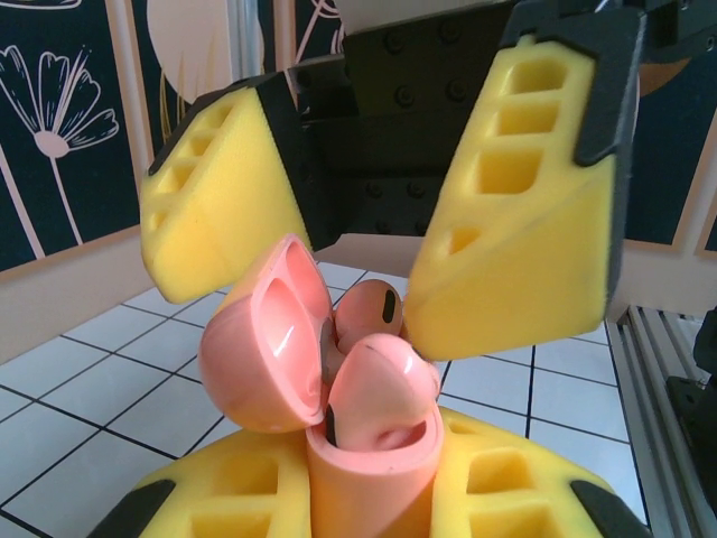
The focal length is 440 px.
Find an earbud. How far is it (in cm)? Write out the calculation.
Position in the image: (384, 391)
Endpoints: (353, 451), (409, 345)
Apparent size = sqrt((409 - 353)^2 + (451 - 345)^2) = 120 px
Real size ≈ 1.8 cm
Depth = focal length * real size / apparent size = 440 * 1.8 / 120 = 6.6 cm
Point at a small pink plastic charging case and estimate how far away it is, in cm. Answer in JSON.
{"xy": [260, 348], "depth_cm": 6.1}
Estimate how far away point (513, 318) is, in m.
0.073
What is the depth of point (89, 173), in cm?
59.8
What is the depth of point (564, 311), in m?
0.075
